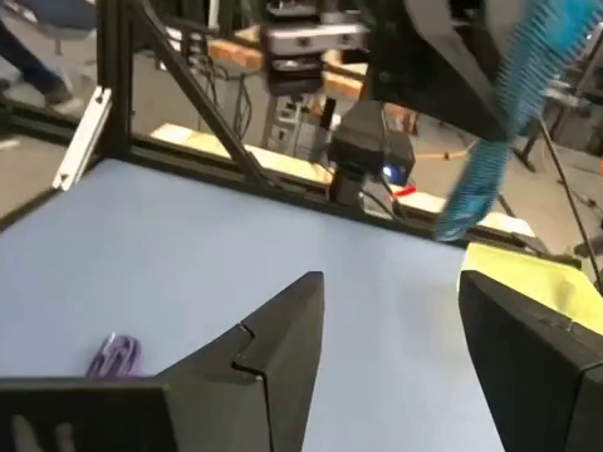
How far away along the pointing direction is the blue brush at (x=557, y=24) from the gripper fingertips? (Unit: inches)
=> 1.4 in
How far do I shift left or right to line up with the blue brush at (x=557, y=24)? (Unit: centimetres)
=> right: 4.7 cm
